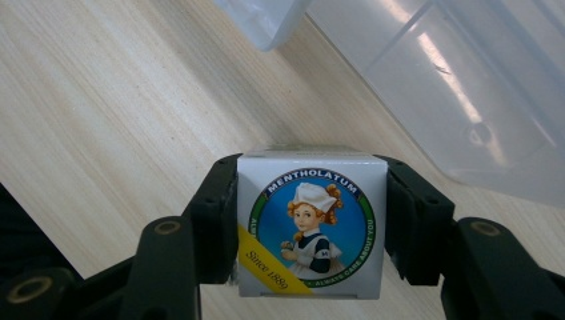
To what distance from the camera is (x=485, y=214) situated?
0.522ft

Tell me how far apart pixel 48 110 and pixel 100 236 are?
3.10 inches

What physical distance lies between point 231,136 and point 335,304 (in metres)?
0.11

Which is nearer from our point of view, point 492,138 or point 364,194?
point 364,194

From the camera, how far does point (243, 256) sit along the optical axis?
8.5 centimetres

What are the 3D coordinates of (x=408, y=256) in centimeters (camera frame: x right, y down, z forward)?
(3.3, 2.5, 7.5)

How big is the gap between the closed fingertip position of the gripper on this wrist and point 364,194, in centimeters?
3.2

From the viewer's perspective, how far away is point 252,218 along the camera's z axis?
8.4 cm

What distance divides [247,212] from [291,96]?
92 mm

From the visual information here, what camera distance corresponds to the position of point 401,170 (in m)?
0.09

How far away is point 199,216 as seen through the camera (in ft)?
0.23

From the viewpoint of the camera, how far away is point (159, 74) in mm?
162

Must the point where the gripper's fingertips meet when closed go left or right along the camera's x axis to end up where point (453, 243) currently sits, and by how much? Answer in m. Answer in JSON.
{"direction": "right", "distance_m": 0.032}

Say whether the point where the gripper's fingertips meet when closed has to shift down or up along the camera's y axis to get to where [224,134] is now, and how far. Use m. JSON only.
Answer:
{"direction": "up", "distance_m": 0.021}

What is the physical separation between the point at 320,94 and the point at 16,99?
17.4 cm

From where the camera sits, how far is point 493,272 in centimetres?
5.4

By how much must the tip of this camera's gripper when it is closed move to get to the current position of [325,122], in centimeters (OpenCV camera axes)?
(1.5, -2.7, 4.8)

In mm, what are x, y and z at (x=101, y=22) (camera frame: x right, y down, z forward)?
(-101, -77, 162)

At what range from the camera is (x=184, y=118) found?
163 millimetres

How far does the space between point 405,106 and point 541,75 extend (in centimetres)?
7.4

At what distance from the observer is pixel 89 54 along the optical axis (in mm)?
163

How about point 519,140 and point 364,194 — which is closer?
point 364,194

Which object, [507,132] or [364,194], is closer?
[364,194]

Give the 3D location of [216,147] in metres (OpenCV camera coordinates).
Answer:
(-0.037, -0.007, 0.163)

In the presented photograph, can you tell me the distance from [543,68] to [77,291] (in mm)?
218
